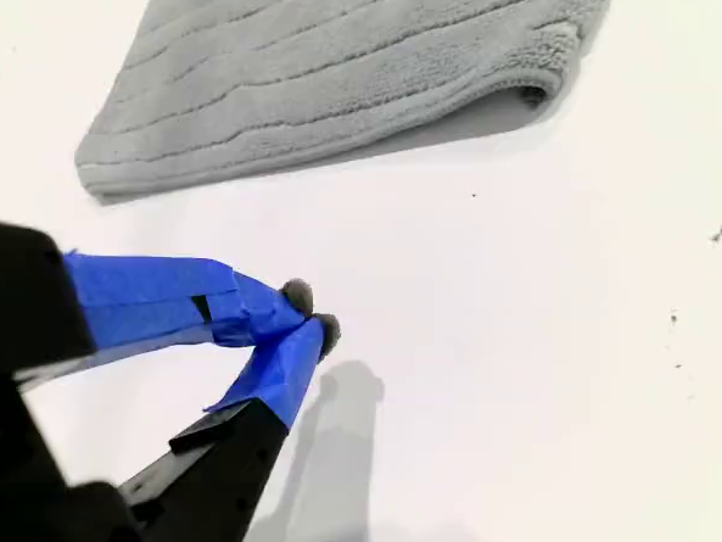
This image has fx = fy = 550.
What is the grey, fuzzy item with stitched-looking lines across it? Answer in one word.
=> Towel
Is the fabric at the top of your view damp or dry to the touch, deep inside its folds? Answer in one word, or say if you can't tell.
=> Unknown; I can't tell from the photo.
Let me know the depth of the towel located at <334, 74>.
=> 206 mm.
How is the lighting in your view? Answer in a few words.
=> Very bright, with washed-out whites
